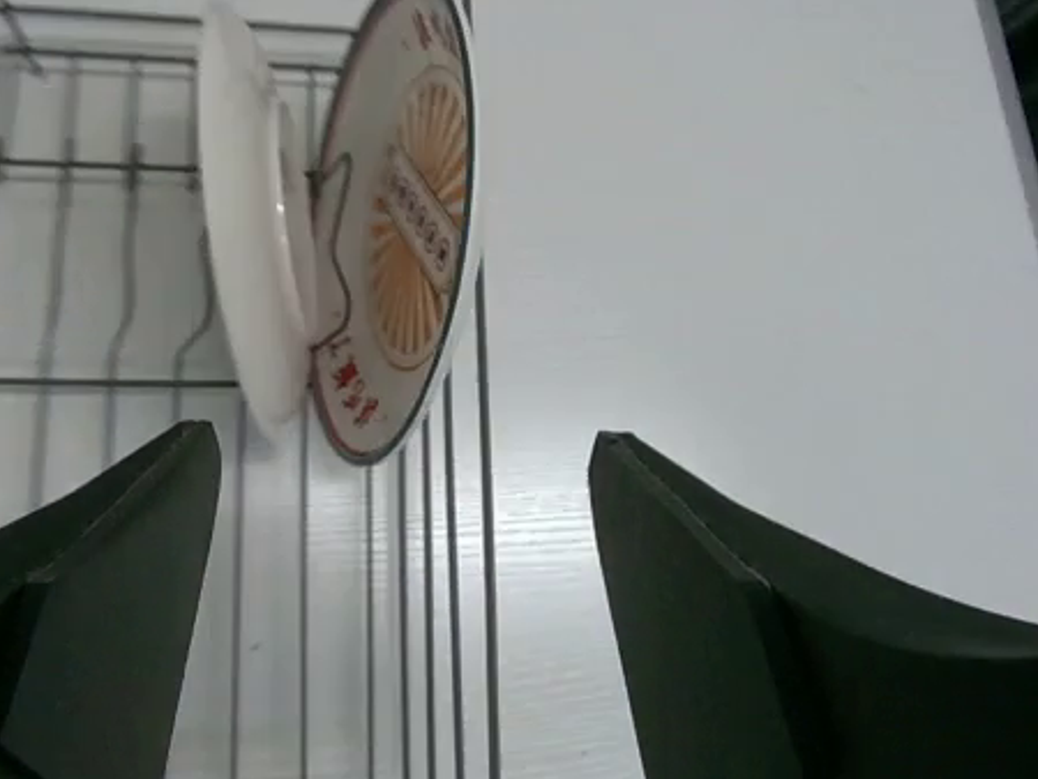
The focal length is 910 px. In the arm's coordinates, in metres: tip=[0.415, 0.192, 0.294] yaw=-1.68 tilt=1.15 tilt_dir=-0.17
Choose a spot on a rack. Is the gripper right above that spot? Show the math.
Rack: at (14, 321)
Going straight down, the gripper lands at: (327, 542)
Gap right in the image ≈ -0.155 m
Gap up in the image ≈ 0.106 m
Image right, in the arm's axes = (cos(yaw), sin(yaw)) = (cos(-1.68), sin(-1.68)) = (-0.109, -0.994)
Image up, in the arm's axes = (-sin(yaw), cos(yaw)) = (0.994, -0.109)
Move = gap right * image right + gap up * image up = -0.155 * (-0.109, -0.994) + 0.106 * (0.994, -0.109) = (0.122, 0.143) m
Target = tip + move = (0.415, 0.192) + (0.122, 0.143) = (0.537, 0.335) m
Distance to move = sqrt(0.122^2 + 0.143^2) = 0.188 m
Lined up (within 0.02 m)? 0.188 >= 0.02, so no
